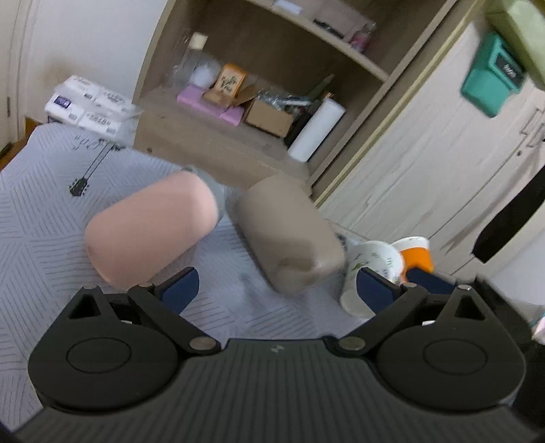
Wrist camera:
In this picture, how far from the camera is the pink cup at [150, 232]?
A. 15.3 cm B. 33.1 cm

A. 15.3 cm

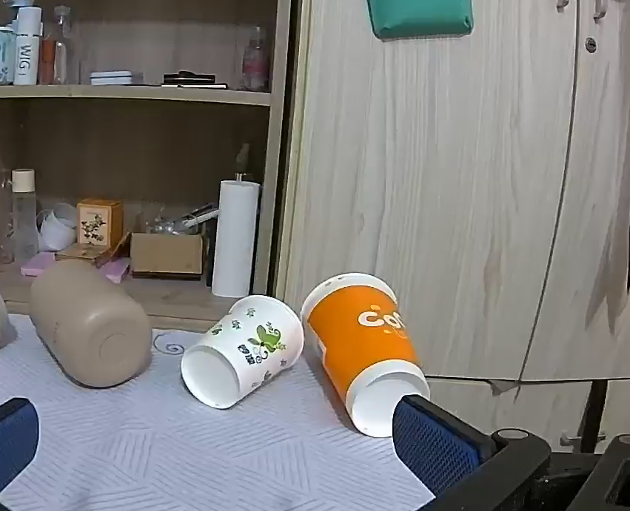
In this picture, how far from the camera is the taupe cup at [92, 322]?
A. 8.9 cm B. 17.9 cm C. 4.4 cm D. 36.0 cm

D. 36.0 cm

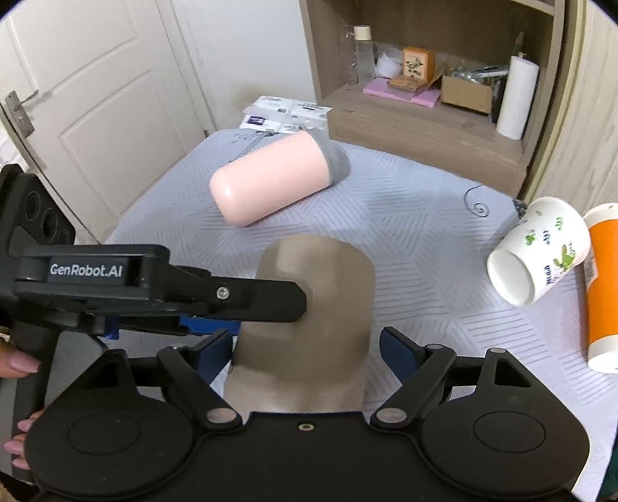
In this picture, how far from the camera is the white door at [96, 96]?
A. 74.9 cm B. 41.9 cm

A. 74.9 cm

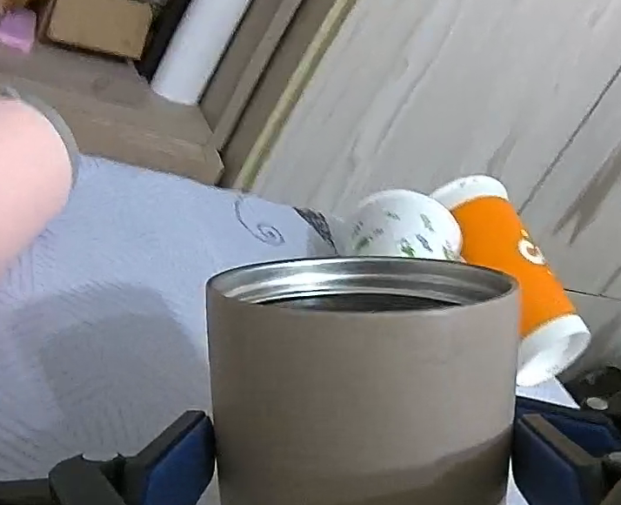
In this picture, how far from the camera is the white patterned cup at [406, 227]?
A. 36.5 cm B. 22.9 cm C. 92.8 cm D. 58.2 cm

A. 36.5 cm

